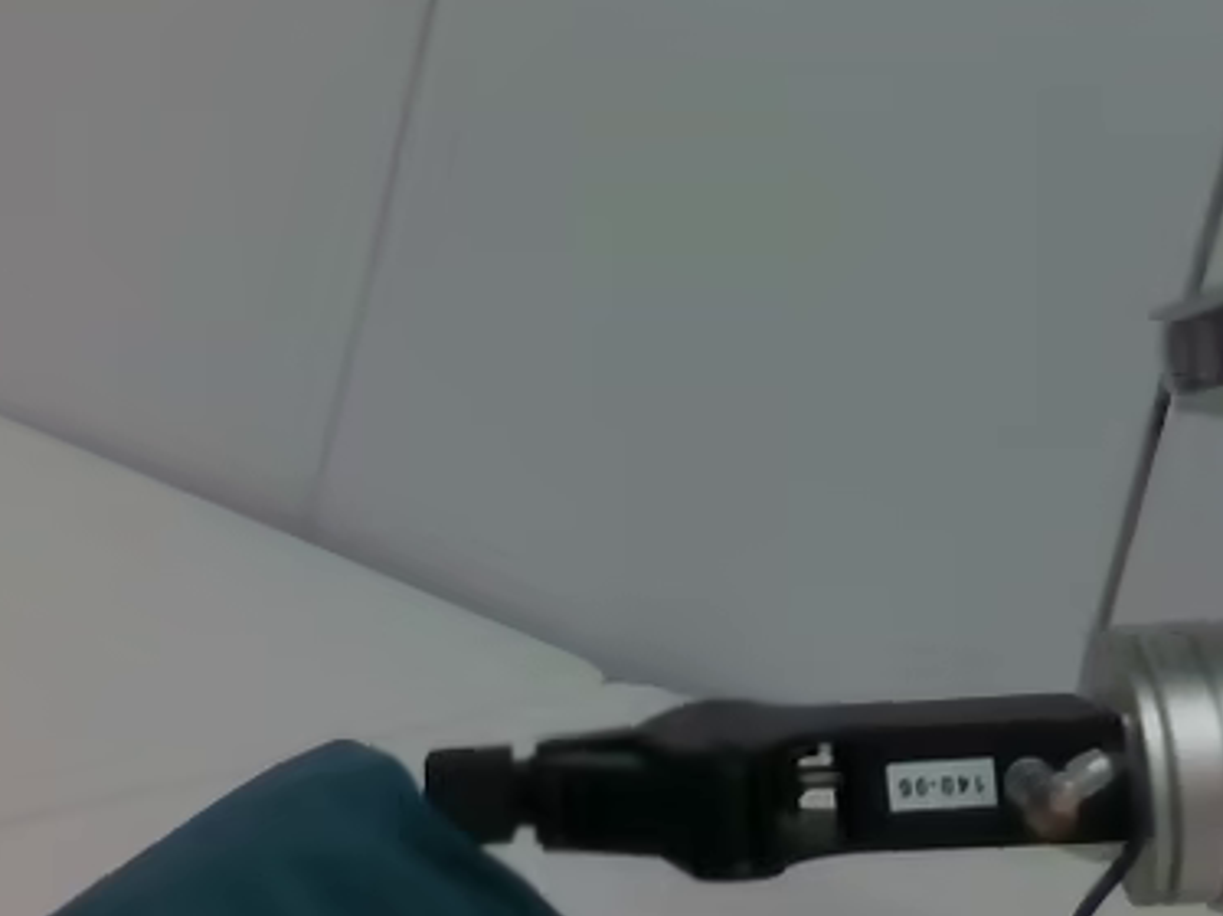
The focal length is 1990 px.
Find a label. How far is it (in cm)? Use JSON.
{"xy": [923, 783], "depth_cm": 44.7}
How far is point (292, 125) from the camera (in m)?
0.999
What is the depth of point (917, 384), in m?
0.826
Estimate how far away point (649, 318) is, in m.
0.892
